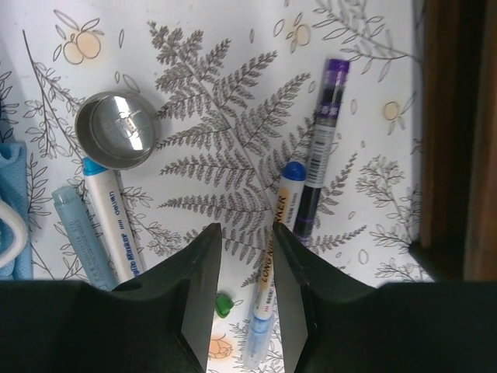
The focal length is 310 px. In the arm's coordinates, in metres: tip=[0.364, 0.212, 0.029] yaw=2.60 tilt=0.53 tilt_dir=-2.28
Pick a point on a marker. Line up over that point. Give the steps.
Marker: at (337, 70)
Spot straight below the gripper: (243, 217)
Gap right in the picture ≈ 0.039 m
Gap up in the picture ≈ 0.073 m
Picture right, in the arm's axes = (cos(yaw), sin(yaw)) = (cos(2.60), sin(2.60)) = (-0.857, 0.516)
Picture up, in the arm's axes = (-sin(yaw), cos(yaw)) = (-0.516, -0.857)
Move = gap right · picture right + gap up · picture up = 0.039 · (-0.857, 0.516) + 0.073 · (-0.516, -0.857) = (-0.071, -0.042) m
Target = tip + move = (0.364, 0.212) + (-0.071, -0.042) = (0.293, 0.170) m
Length of the move = √((-0.071)² + (-0.042)²) = 0.082 m
Already lined up (within 0.02 m)? 0.082 ≥ 0.02, so no
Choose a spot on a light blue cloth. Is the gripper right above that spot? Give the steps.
Light blue cloth: at (12, 153)
Spot straight below the gripper: (243, 217)
Gap right in the picture ≈ -0.102 m
Gap up in the picture ≈ 0.039 m
Picture right, in the arm's axes = (cos(yaw), sin(yaw)) = (cos(2.60), sin(2.60)) = (-0.857, 0.516)
Picture up, in the arm's axes = (-sin(yaw), cos(yaw)) = (-0.516, -0.857)
Move = gap right · picture right + gap up · picture up = -0.102 · (-0.857, 0.516) + 0.039 · (-0.516, -0.857) = (0.067, -0.086) m
Target = tip + move = (0.364, 0.212) + (0.067, -0.086) = (0.431, 0.126) m
Length of the move = √(0.067² + (-0.086)²) = 0.109 m
Lined up (within 0.02 m)? 0.109 ≥ 0.02, so no
